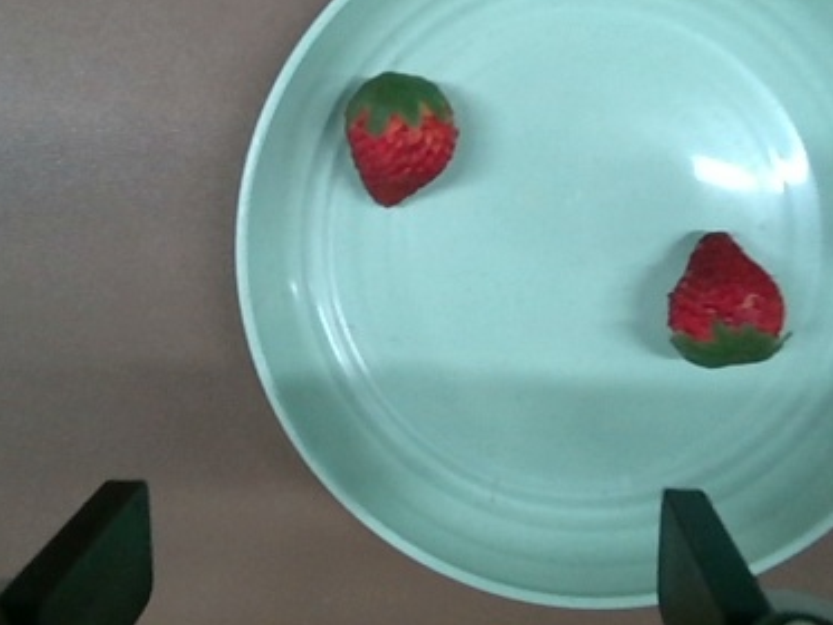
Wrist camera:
Query: Up-down offset from the TCP line to the plate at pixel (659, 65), per the wrist camera?
1) down: 9.6 cm
2) up: 9.6 cm
Result: 2) up: 9.6 cm
Query: how far ahead of the gripper tips is the small red strawberry at pixel (400, 130) along its axis
1) 10.2 cm
2) 6.9 cm
3) 4.7 cm
Result: 2) 6.9 cm
Query: The gripper should point straight at the small red strawberry at pixel (400, 130). How far must it move in each in-plane direction?
1) left: 0.5 cm / up: 7.7 cm
2) left: 0.5 cm / down: 7.7 cm
Result: 1) left: 0.5 cm / up: 7.7 cm
Query: Test item: indicate whether the plate is located left or right of the gripper.
1) left
2) right
Result: 2) right
Query: Tell me the along-axis distance from the gripper's tips to the plate.
1) 15.5 cm
2) 3.5 cm
3) 9.5 cm
4) 5.8 cm
Result: 3) 9.5 cm
